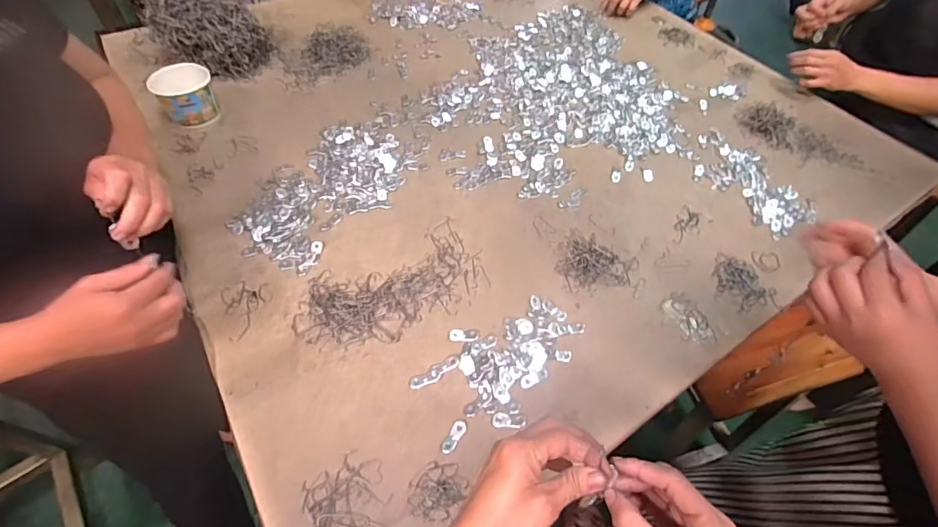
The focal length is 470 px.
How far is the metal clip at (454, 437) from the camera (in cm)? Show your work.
Endpoints: (464, 420), (443, 453)
Actual span: about 4.3 cm
Apparent span = sqrt((464 - 443)^2 + (453 - 420)^2) = 39 px
Distance = focal length * actual span / apparent span = 470 * 4.3 / 39 = 51.8 cm
